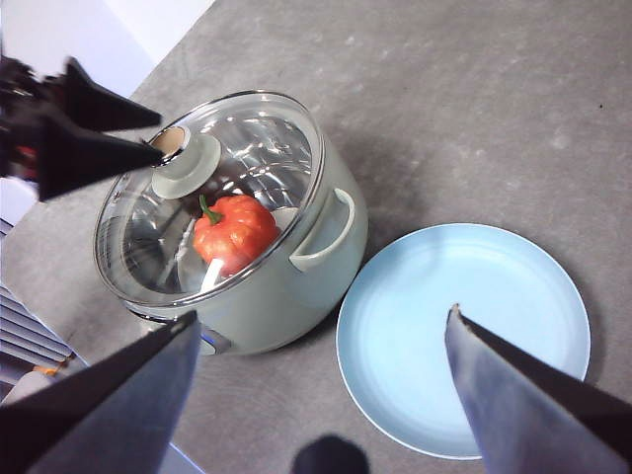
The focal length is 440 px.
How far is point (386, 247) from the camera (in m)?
0.430
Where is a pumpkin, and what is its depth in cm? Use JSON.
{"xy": [234, 229], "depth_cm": 41.5}
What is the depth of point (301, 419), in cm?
40.1
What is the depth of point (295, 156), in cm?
46.7
